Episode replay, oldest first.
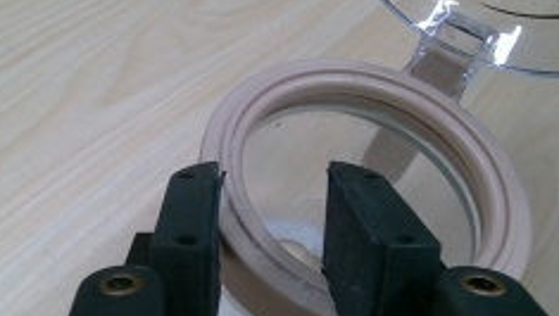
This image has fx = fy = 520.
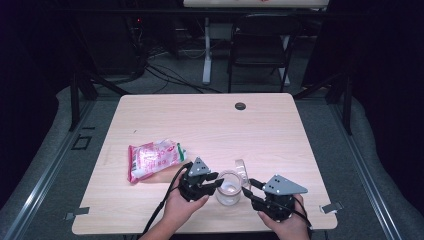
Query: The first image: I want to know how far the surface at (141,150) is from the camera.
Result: 22.8 centimetres
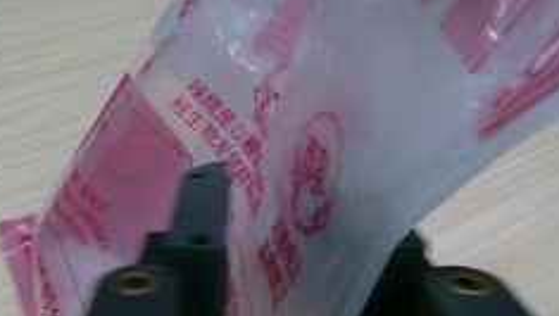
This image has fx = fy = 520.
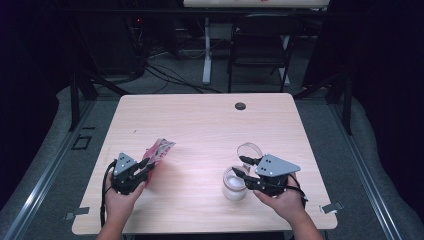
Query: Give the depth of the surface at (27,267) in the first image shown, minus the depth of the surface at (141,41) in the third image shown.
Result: -14.4 centimetres
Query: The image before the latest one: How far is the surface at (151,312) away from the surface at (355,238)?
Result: 3.6 centimetres
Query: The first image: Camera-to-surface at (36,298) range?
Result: 17.6 centimetres
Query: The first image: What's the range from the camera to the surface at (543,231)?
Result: 24.6 centimetres
